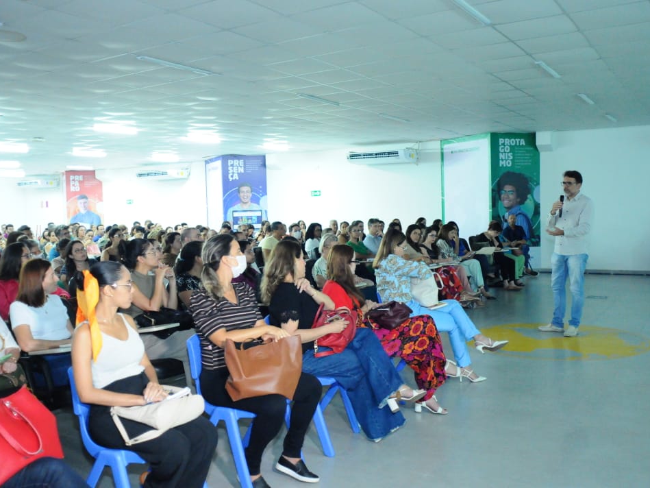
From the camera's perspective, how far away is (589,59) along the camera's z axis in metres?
7.00

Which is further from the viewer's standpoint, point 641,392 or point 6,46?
point 6,46

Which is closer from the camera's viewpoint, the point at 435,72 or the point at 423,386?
the point at 423,386

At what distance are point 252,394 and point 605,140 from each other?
40.6 ft

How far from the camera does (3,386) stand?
3312mm

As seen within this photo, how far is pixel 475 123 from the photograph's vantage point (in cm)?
1212

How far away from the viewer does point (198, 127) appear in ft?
38.4

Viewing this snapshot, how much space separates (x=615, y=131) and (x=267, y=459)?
1206 cm

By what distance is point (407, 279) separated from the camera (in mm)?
5246

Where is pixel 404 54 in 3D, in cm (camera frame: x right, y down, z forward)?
(87, -208, 659)

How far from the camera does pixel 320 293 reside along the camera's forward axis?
4078 mm

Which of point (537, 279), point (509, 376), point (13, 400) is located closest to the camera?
point (13, 400)

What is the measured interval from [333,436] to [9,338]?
6.97 ft

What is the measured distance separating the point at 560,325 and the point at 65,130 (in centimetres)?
945

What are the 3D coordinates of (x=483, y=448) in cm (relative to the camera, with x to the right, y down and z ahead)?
(99, 128, 374)

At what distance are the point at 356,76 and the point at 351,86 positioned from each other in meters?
0.57

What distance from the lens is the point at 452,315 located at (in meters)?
5.15

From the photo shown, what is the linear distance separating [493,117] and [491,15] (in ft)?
20.6

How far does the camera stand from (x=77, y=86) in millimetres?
7673

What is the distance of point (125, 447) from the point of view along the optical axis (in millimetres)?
2677

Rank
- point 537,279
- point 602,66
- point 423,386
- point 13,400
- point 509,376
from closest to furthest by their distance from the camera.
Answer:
point 13,400
point 423,386
point 509,376
point 602,66
point 537,279

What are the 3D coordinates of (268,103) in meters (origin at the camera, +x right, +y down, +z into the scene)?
(-0.88, -2.18, 9.34)

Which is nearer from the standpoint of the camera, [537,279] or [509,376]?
[509,376]
